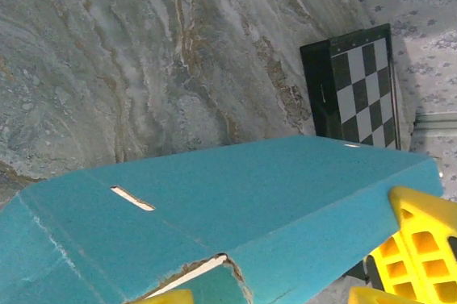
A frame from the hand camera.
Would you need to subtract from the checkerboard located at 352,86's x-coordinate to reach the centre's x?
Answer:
Yes.
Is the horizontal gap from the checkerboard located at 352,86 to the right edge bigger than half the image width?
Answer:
No.
